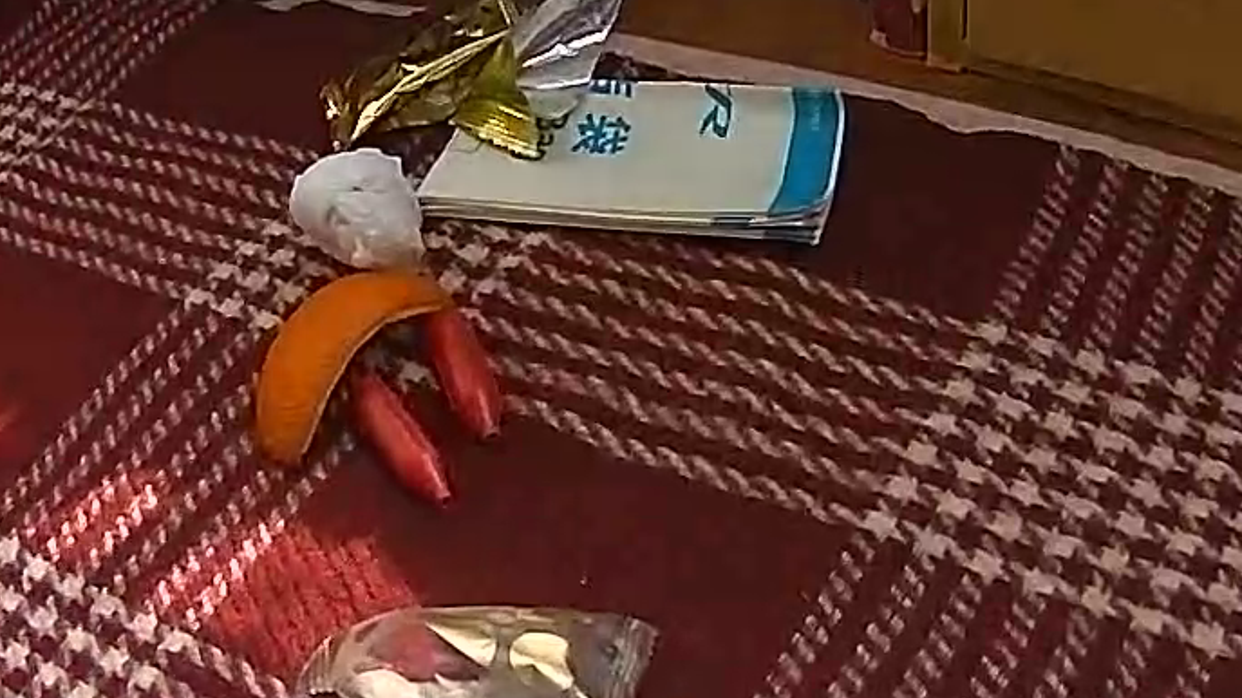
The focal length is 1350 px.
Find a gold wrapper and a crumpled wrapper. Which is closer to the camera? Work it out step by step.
Gold wrapper: at (440, 78), depth: about 40.7 cm
Crumpled wrapper: at (478, 677), depth: about 27.1 cm
Compare the depths: 27.1 < 40.7
Closer: crumpled wrapper
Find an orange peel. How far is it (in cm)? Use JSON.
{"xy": [333, 353], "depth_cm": 33.4}
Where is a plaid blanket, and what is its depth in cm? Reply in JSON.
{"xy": [1241, 537], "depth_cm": 27.9}
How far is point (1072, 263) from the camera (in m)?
0.34
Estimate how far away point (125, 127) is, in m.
0.45
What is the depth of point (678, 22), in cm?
45.2
